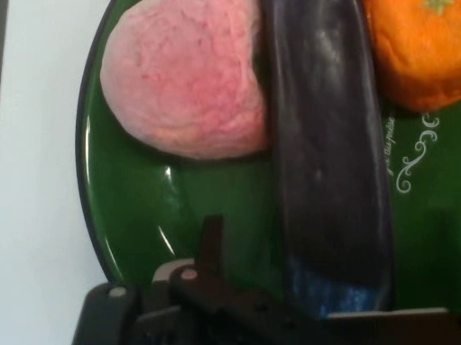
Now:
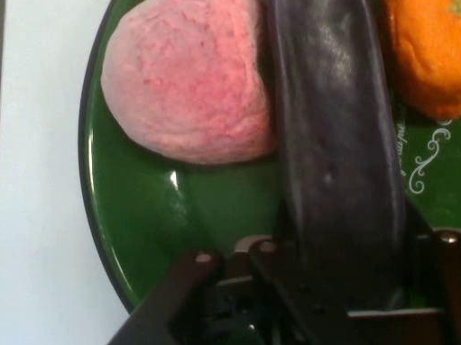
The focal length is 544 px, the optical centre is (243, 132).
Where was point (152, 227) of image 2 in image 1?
[145, 219]
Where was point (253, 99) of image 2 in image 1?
[247, 96]
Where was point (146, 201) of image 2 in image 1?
[141, 194]
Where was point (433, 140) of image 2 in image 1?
[420, 142]
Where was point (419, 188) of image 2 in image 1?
[405, 188]
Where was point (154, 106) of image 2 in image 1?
[151, 101]
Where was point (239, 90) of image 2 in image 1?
[234, 87]
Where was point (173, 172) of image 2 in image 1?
[168, 166]
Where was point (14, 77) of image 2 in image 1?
[15, 70]
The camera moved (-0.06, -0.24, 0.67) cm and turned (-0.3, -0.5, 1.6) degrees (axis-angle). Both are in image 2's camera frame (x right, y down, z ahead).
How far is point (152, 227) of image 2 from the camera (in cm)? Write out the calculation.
In image 1: (145, 219)
Lens distortion: small
Corrected for the turn = (145, 219) rotated by (0.3, 0.5, -1.6) degrees = (152, 219)
Shift in y = 219 - 227 = -8 px, too small to triangulate
Estimated depth ≈ 22.8 cm
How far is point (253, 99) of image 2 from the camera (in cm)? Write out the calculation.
In image 1: (247, 96)
Lens distortion: small
Corrected for the turn = (247, 96) rotated by (0.3, 0.5, -1.6) degrees = (251, 93)
Shift in y = 93 - 99 = -6 px, too small to triangulate
Estimated depth ≈ 18.2 cm
